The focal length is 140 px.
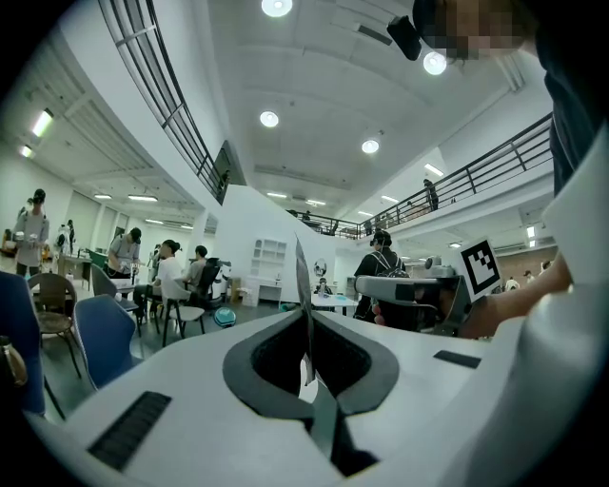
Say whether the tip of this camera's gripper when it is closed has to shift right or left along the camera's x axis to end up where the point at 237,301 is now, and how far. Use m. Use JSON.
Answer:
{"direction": "left", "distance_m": 2.045}

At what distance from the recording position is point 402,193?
734.0 cm

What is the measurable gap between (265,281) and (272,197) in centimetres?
743.1

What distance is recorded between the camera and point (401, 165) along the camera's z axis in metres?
5.401

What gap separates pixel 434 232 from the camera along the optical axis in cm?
336.3

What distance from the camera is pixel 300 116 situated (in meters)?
4.216

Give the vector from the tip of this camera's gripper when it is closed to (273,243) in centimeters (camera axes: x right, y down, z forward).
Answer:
(-106.1, 2.3, 457.7)

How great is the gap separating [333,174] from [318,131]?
283.0 centimetres

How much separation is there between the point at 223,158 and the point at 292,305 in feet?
22.983

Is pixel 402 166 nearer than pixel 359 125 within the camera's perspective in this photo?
No

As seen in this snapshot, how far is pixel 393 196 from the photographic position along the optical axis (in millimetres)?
7883

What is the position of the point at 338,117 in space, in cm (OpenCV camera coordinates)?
(114.8, -436.5, 407.0)

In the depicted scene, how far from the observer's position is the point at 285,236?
16.011 feet

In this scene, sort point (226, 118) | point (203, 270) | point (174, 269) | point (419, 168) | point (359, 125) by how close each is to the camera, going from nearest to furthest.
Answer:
point (174, 269) < point (203, 270) < point (226, 118) < point (359, 125) < point (419, 168)

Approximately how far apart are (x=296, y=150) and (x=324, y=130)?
1.704 meters

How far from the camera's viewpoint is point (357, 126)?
425.8 centimetres

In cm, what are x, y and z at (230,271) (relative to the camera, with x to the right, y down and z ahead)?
(-234.6, 94.1, 418.8)

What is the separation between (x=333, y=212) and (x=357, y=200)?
2.325m

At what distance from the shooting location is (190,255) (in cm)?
319.0

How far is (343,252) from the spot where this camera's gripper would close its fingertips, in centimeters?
723.7

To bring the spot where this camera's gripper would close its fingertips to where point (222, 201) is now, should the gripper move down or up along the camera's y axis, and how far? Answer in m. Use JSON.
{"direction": "up", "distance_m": 1.576}

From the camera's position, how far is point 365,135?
455.7cm

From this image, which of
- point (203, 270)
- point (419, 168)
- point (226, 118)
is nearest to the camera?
point (203, 270)

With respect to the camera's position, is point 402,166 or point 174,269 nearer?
point 174,269

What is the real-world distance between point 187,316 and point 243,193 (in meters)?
4.566

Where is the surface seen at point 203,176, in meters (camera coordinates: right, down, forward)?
(-2.828, -1.809, 3.302)
